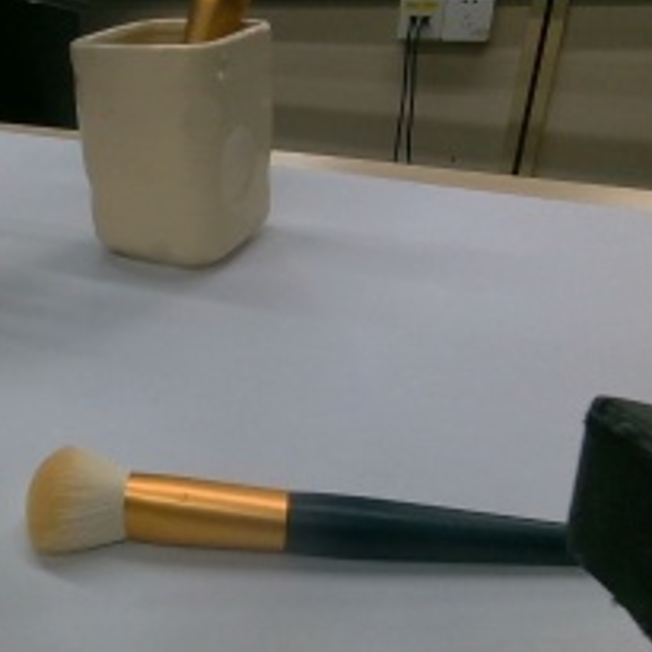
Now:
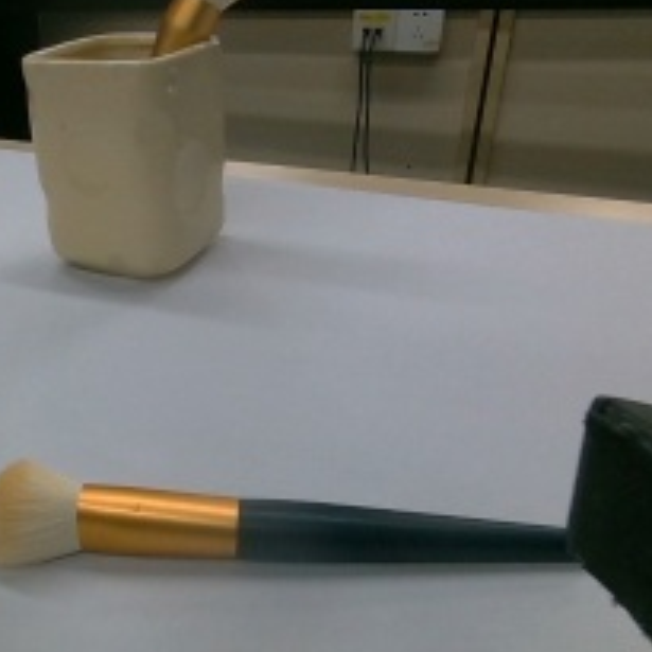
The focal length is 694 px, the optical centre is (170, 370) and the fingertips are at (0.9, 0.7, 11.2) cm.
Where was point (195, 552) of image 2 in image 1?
[239, 544]
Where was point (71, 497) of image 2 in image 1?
[118, 485]
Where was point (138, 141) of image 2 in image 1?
[185, 127]
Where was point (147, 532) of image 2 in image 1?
[193, 522]
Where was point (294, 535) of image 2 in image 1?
[336, 530]
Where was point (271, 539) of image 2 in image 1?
[314, 532]
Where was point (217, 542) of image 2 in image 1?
[263, 534]
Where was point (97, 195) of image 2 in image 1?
[143, 182]
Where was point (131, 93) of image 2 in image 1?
[180, 79]
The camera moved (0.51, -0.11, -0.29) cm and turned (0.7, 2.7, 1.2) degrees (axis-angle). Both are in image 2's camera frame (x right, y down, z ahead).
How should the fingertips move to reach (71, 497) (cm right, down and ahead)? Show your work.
Same point in image 1: (118, 485)
Lens distortion: small
With the camera's turn undone = (118, 485) rotated by (-0.7, -2.7, -1.2) degrees = (87, 496)
Parallax in x = 87 - 71 = 16 px
Pixels from centre = 87 - 170 = -83 px
Depth = (focal length * move right - pixels from centre * move ahead) / parallax = (694 * 0.51 - (-83) * (-0.29)) / 16 = (353.94 - 24.07) / 16 = 329.87 / 16 = 20.6 cm
Right of the camera = (x - centre x) * depth / focal length = (71 - 170) * 20.6 / 694 = -2.9 cm
Down from the camera = (y - centre y) * depth / focal length = (497 - 370) * 20.6 / 694 = 3.8 cm
Offset = (right, down, depth) - fingertips = (-2.9, 3.8, 20.6) - (0.9, 0.7, 11.2) = (-3.8, 3.1, 9.4) cm
Would the fingertips close on that exact spot? no
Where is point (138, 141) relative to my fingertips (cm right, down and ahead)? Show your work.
Same point in image 1: (185, 127)
Lens distortion: small, but the point shifts too little to triangulate reliably
Depth by eye ≈ 31.9 cm
Right of the camera = (x - centre x) * depth / focal length = (138 - 170) * 31.9 / 694 = -1.5 cm
Down from the camera = (y - centre y) * depth / focal length = (141 - 370) * 31.9 / 694 = -10.5 cm
Offset = (right, down, depth) - fingertips = (-1.5, -10.5, 31.9) - (0.9, 0.7, 11.2) = (-2.4, -11.2, 20.7) cm
Would the fingertips close on that exact spot? no
